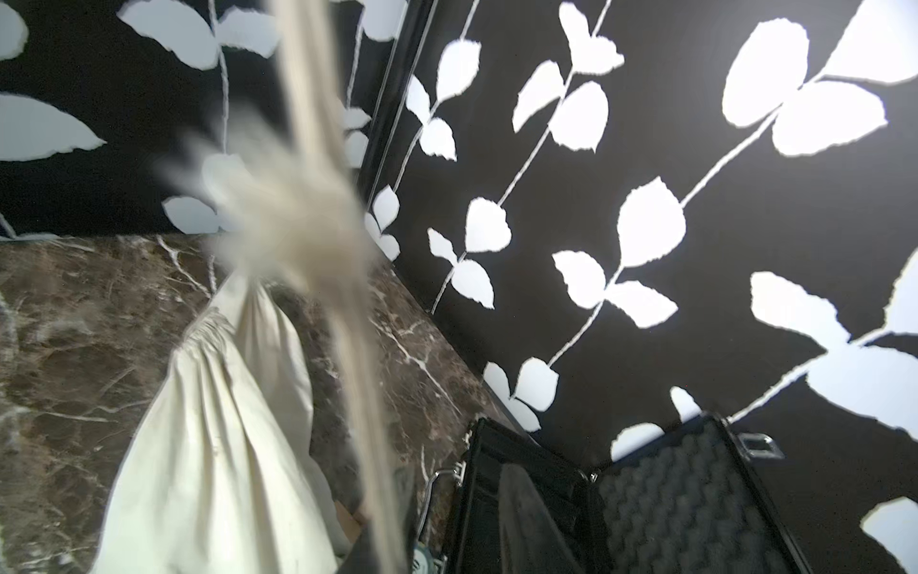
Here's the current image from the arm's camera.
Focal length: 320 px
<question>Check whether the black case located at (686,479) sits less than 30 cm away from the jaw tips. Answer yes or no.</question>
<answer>No</answer>
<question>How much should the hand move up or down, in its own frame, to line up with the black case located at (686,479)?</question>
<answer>Down by 27.2 cm</answer>
